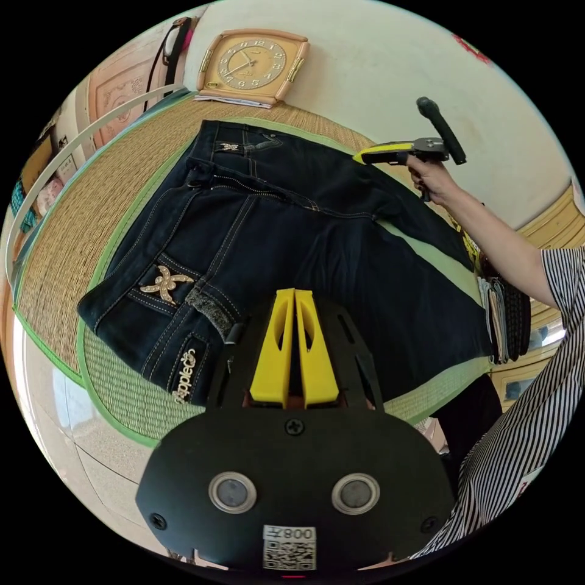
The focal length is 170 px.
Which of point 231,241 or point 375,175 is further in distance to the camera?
point 375,175

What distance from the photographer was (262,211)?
0.226 metres

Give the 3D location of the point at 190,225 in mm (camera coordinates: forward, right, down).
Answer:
(181, -133, -93)

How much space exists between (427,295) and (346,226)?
250 millimetres

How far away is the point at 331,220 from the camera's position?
27.1cm

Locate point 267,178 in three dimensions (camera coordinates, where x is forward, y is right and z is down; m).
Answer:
(0.245, -0.048, -0.200)

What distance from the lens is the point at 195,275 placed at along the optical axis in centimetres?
16.1

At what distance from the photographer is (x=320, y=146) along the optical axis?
356 millimetres

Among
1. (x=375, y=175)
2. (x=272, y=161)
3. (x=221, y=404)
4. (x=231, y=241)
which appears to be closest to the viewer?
(x=221, y=404)

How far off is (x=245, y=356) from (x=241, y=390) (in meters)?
0.017

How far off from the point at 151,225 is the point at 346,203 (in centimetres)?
33.2

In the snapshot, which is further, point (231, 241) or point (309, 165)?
point (309, 165)

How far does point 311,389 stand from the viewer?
6.4cm

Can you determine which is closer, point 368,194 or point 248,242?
point 248,242

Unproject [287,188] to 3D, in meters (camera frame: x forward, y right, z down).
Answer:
(0.258, -0.015, -0.187)

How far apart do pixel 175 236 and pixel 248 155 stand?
0.220 metres

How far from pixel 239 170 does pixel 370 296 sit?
297 millimetres

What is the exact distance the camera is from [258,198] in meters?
0.227

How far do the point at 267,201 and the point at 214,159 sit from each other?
0.130m

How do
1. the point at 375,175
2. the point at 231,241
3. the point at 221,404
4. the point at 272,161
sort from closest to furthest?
the point at 221,404
the point at 231,241
the point at 272,161
the point at 375,175

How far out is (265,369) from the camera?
71 mm

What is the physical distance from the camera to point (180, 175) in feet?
0.639

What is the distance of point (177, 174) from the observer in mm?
194
